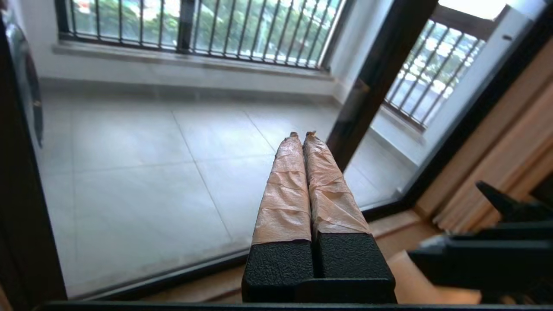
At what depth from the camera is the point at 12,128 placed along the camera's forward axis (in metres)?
0.43

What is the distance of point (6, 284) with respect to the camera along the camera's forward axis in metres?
0.56

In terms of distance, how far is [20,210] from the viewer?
1.666ft

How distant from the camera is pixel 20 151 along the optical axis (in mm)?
456

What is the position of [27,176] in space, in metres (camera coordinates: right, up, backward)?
(-0.436, -0.031, -0.482)

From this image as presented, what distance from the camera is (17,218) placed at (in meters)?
0.51

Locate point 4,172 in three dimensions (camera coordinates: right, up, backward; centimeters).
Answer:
(-45.1, -2.4, -45.7)

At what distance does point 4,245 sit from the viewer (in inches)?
20.41

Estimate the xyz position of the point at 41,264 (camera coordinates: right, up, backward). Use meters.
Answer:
(-0.510, -0.230, -0.598)

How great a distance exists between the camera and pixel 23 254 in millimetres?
556

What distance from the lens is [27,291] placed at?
610 mm

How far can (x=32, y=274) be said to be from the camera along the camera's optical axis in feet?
1.96
